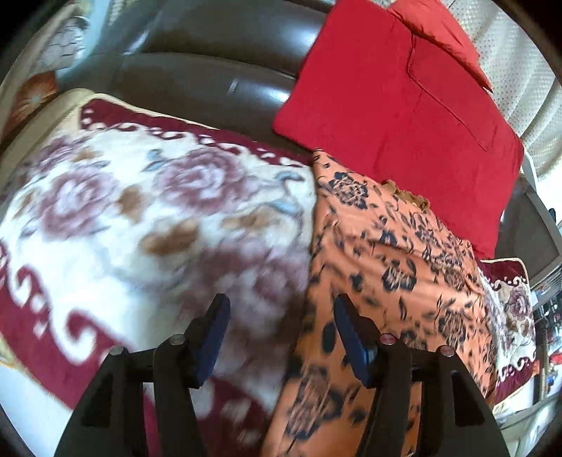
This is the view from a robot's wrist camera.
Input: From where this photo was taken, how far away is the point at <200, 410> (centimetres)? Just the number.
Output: 11.0
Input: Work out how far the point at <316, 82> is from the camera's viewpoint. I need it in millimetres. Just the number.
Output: 338
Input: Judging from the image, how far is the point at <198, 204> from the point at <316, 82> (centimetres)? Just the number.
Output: 34.0
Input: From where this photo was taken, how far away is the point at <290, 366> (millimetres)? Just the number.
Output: 140
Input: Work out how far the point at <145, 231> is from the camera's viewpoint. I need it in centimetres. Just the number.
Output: 17.4
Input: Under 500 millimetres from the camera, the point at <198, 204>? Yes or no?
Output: yes
